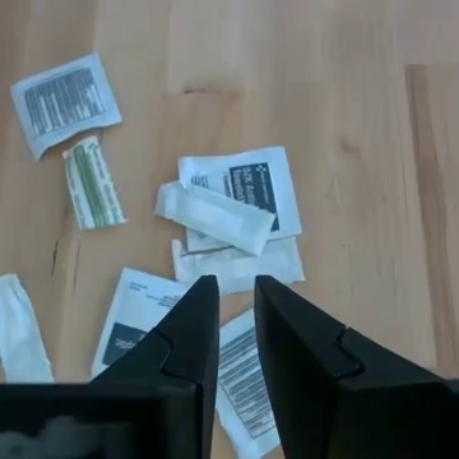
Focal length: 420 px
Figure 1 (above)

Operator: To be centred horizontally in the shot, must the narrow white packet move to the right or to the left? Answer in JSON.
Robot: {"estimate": "right"}
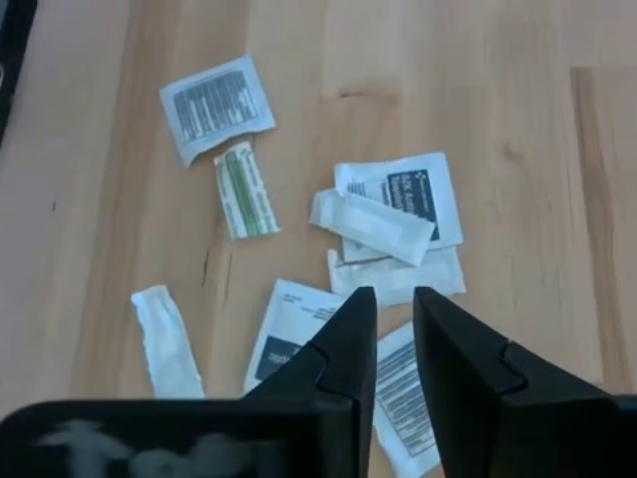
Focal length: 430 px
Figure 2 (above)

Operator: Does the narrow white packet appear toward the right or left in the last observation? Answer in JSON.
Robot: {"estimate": "left"}
